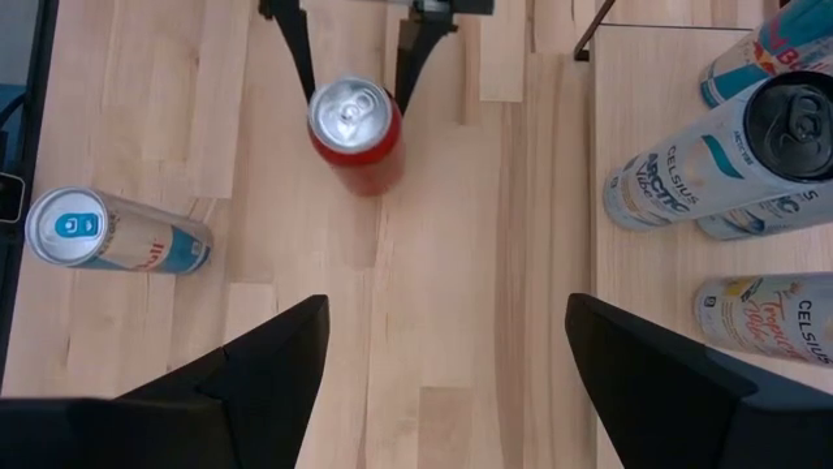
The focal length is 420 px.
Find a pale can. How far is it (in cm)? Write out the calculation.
Position in the image: (764, 313)
Edges: (763, 276), (763, 355)
Span in pixels = 355 − 276 = 79 px
Actual span ≈ 5.1 cm
Depth = focal length × actual span ÷ span in pixels = 420 × 5.1 ÷ 79 = 27.1 cm
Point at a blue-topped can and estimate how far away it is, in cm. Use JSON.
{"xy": [788, 46], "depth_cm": 27.0}
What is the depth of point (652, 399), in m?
0.07
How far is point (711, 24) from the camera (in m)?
0.41
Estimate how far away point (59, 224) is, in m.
0.26
